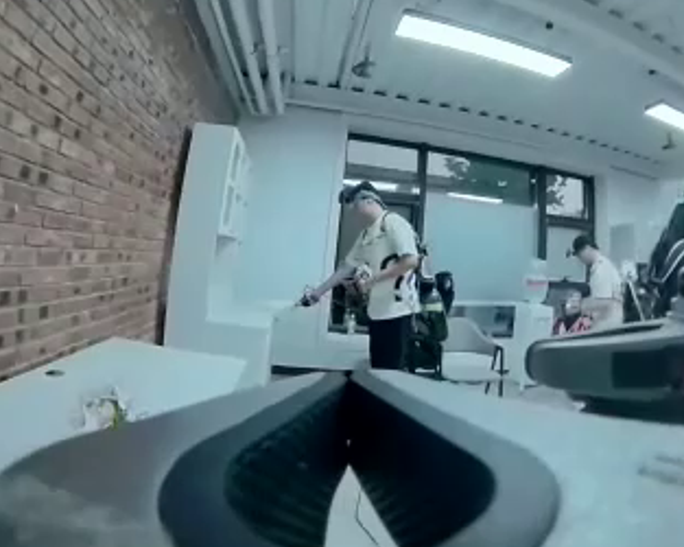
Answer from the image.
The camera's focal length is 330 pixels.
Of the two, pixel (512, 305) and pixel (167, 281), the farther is pixel (512, 305).
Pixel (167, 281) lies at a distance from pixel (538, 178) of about 4.1 m.
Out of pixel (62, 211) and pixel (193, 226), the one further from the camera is pixel (193, 226).
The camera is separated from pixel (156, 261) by 1.7 m.
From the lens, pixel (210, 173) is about 1.7 m away.
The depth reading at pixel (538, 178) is 3.7 m.
